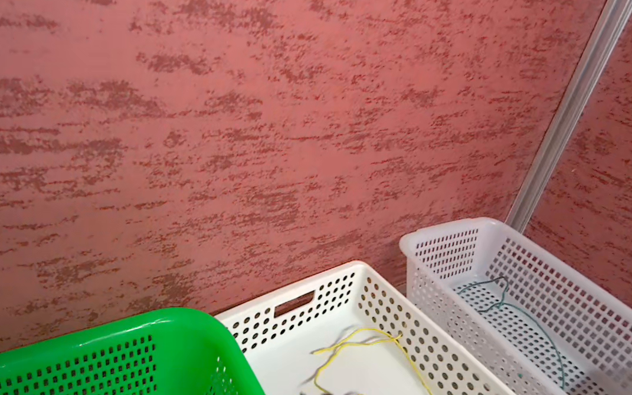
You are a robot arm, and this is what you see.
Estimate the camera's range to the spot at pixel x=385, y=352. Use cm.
55.9 centimeters, roughly.
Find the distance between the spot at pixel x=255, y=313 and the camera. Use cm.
Approximately 47.8 centimeters.
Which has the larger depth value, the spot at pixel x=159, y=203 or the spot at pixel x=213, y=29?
My answer is the spot at pixel x=159, y=203.
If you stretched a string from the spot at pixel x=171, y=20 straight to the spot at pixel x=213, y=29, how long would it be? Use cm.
Roughly 3.3 centimeters in a straight line.
